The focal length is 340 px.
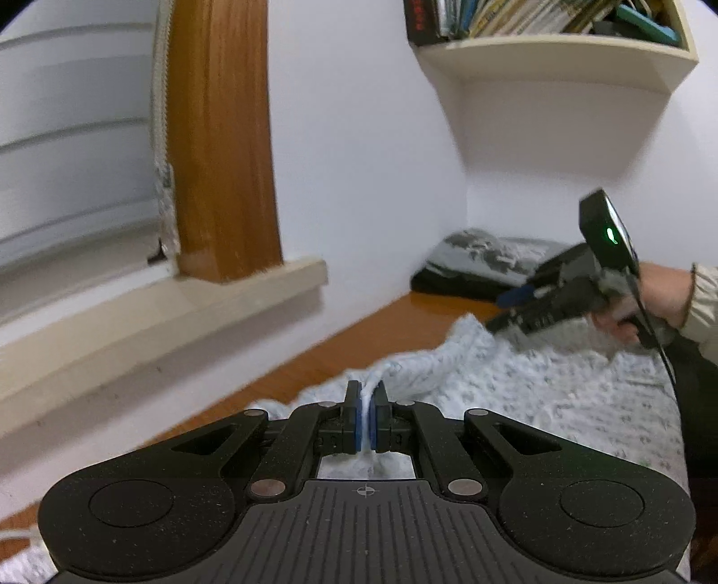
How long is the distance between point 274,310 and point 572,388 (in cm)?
32.8

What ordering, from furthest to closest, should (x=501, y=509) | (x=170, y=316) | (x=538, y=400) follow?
(x=538, y=400) → (x=170, y=316) → (x=501, y=509)

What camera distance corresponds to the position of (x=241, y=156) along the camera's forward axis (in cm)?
28.2

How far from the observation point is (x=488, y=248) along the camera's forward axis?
2.094ft

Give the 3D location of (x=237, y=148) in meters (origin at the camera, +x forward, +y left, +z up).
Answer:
(0.277, 0.122, 0.151)

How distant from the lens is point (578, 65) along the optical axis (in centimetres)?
44.0

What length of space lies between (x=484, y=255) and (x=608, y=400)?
0.403 m

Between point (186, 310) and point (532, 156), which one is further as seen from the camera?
point (532, 156)

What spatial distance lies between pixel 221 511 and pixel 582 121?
2.847 ft

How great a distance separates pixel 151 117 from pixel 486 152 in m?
0.729

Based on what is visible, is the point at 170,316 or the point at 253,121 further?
the point at 253,121

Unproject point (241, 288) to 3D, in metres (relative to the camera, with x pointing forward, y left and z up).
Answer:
(0.291, 0.113, 0.018)

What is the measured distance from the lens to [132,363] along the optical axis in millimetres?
207

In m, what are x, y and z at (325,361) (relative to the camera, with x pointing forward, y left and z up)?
(0.395, 0.049, -0.063)

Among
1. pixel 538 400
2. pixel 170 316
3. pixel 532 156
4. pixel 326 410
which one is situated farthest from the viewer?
pixel 532 156

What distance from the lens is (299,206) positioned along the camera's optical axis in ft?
1.276

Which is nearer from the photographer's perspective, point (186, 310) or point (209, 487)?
point (209, 487)

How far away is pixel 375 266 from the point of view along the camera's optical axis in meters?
0.527

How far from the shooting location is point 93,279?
10.64 inches

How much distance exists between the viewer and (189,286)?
30.8cm

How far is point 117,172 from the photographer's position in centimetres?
25.0

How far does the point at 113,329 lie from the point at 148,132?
8.22 inches

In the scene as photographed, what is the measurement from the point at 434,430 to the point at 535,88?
0.842 meters
